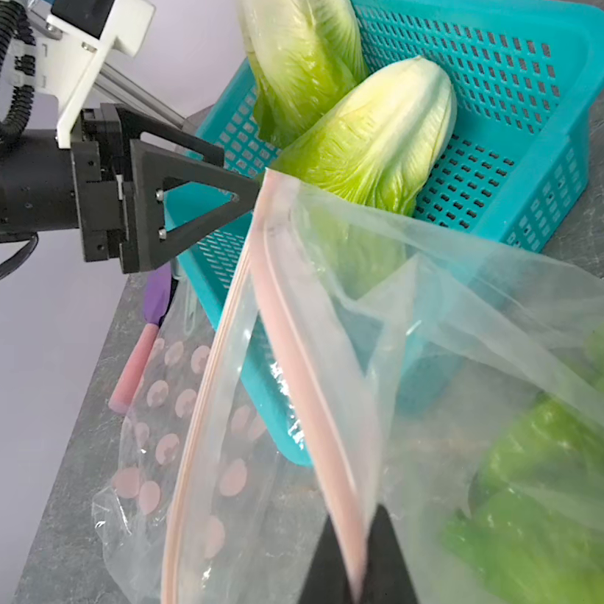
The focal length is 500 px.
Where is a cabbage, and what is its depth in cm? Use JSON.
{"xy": [296, 9], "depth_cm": 39.2}
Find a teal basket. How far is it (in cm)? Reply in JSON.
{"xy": [527, 55], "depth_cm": 29.0}
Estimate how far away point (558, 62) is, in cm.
27.2
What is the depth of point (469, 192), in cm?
37.6
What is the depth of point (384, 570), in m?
0.075
